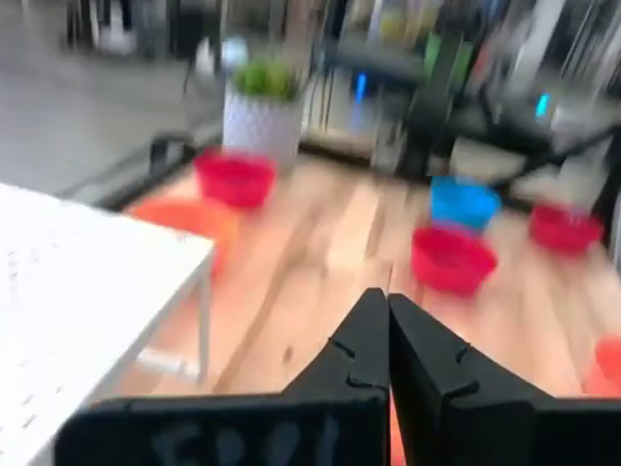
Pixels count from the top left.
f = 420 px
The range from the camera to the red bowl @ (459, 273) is 464mm.
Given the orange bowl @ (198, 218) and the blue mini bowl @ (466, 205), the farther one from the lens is the blue mini bowl.
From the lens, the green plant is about 688mm away.
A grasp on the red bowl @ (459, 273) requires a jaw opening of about 99mm.
